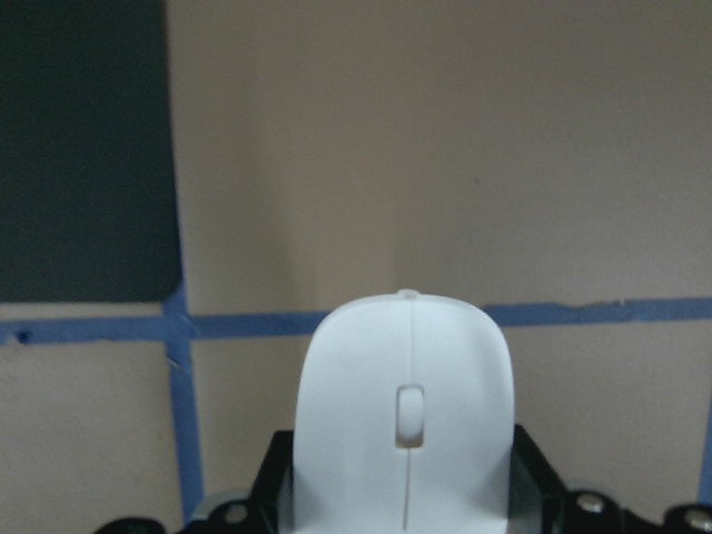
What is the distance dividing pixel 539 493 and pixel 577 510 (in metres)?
0.01

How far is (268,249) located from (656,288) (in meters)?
0.16

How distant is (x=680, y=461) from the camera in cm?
23.6

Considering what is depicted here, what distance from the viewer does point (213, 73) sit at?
184mm

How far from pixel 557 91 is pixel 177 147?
145 mm

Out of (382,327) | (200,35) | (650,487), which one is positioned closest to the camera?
(382,327)

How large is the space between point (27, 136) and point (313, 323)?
12.3 centimetres

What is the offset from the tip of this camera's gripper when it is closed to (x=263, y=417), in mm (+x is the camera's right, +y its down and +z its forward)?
(-52, 4, 53)

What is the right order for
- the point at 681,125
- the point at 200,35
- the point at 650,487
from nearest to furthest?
the point at 200,35 < the point at 681,125 < the point at 650,487

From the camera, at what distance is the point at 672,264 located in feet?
0.71

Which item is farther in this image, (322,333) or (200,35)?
(200,35)

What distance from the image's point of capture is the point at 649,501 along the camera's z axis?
0.24m

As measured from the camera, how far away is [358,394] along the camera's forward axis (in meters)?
0.13

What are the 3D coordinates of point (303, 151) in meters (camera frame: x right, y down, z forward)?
(-0.022, -0.042, 0.192)

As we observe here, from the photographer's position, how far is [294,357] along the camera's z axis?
208mm

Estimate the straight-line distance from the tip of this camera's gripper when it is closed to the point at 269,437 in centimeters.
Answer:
7.5

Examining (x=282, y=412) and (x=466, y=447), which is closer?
(x=466, y=447)

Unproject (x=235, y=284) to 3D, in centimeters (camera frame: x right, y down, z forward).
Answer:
(-5.0, 0.8, 20.0)

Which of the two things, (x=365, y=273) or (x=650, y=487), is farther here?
(x=650, y=487)

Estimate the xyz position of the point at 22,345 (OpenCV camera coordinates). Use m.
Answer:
(-0.130, 0.031, 0.196)

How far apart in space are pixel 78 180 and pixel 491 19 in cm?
16.2

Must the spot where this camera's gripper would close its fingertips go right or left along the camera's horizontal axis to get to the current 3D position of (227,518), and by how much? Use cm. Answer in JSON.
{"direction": "left", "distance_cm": 3.9}

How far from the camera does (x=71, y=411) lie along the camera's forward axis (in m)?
0.20

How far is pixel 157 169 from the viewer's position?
0.19 m

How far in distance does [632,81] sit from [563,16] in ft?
0.12

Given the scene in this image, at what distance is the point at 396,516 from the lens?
13.5 cm

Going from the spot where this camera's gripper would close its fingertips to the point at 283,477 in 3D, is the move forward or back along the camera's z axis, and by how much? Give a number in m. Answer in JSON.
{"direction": "back", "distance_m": 0.033}
